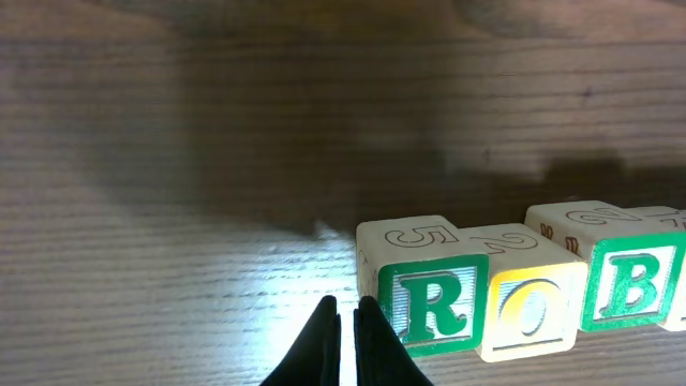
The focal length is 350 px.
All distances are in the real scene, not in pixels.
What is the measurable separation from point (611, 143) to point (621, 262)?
47 millimetres

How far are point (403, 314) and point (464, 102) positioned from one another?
6.7 cm

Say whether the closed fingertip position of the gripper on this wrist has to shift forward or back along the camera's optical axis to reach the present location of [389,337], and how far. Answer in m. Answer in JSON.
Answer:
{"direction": "back", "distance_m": 0.026}

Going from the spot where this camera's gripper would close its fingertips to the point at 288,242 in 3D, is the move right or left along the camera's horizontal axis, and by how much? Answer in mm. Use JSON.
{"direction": "left", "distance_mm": 18}

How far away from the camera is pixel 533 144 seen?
0.117 m

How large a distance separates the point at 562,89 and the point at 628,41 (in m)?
0.026

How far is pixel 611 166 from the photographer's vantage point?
0.405ft

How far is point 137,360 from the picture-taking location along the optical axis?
11.7 cm

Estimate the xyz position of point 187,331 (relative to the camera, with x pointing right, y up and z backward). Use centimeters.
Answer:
(-5.4, -4.7, -11.7)

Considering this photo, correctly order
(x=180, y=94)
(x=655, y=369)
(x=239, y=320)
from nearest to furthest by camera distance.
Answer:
1. (x=180, y=94)
2. (x=239, y=320)
3. (x=655, y=369)

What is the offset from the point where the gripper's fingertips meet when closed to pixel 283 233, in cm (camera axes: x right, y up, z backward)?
(-1.9, 2.1, -1.7)

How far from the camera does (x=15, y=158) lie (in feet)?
0.311

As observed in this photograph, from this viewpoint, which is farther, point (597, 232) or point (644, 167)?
point (644, 167)

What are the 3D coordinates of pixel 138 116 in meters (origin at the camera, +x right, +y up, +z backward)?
(-0.058, 0.021, -0.097)

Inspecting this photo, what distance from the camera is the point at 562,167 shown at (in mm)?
121

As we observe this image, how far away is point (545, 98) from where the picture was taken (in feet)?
0.370

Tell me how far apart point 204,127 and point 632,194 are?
15.2cm

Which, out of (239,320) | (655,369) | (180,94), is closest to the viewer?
(180,94)

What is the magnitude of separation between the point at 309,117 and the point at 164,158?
44 millimetres

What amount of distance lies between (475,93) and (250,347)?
0.114 meters

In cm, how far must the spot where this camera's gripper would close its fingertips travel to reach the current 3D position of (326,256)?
2.5

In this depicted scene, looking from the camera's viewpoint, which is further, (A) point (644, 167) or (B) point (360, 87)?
(A) point (644, 167)

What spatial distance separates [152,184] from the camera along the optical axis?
0.102 m

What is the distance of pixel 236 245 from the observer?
11.1cm

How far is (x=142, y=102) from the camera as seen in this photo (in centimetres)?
9.6

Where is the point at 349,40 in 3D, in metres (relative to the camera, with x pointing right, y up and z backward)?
(0.001, 0.044, -0.099)
